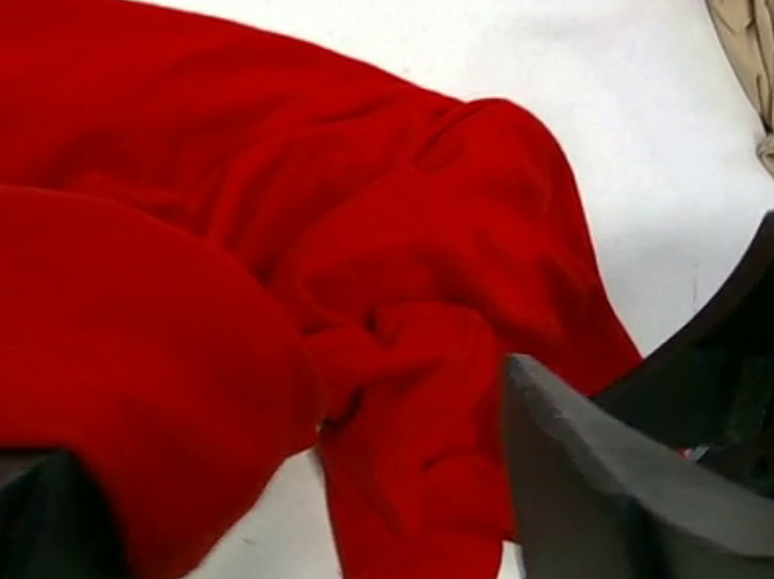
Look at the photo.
For the red cloth located at (331, 255), what's the left/right correction for the gripper?
0.4 inches left
Along the approach direction, how far must the gripper still advance to reach the red cloth located at (331, 255)?
about 3.7 inches
